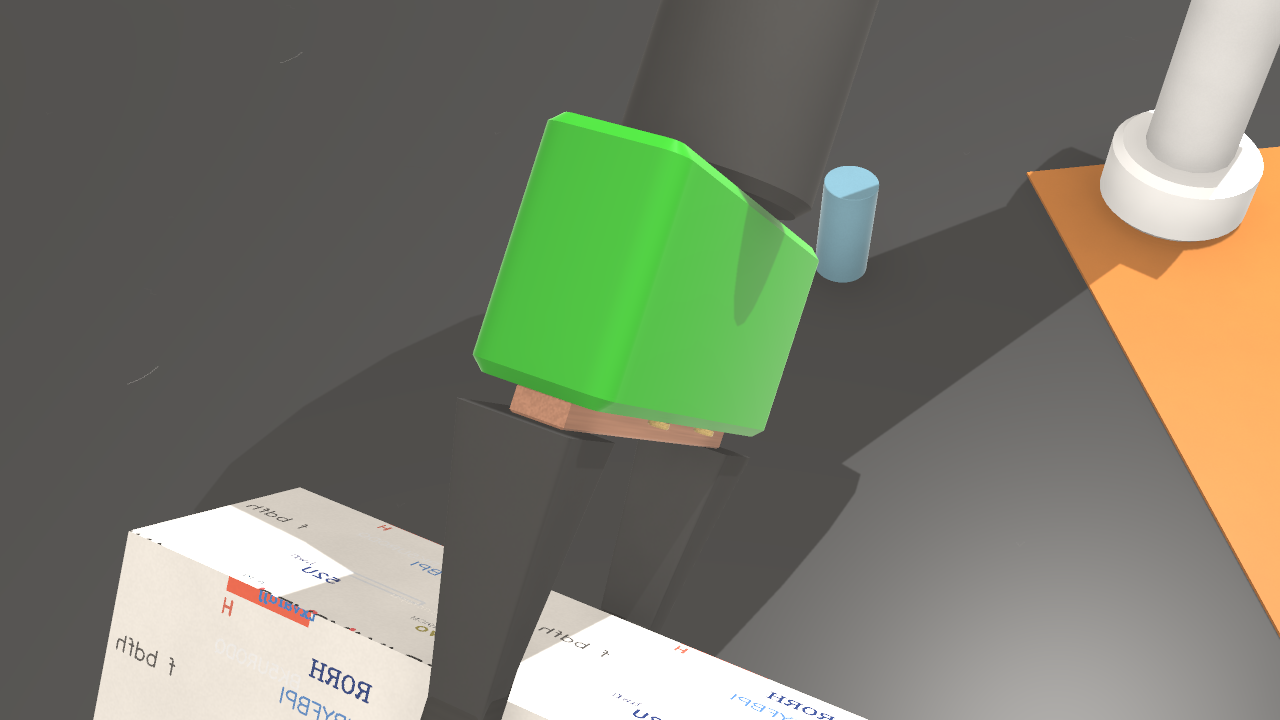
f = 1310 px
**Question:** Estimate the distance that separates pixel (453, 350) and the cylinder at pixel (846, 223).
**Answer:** I get 195mm.

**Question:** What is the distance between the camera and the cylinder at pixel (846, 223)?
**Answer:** The cylinder at pixel (846, 223) sits about 621mm away.

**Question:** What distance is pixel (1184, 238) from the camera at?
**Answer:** Somewhere near 658mm.

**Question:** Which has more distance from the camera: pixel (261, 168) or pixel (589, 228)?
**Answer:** Pixel (261, 168), I'd say.

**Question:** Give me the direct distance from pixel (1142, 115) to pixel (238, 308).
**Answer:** That's roughly 470mm.

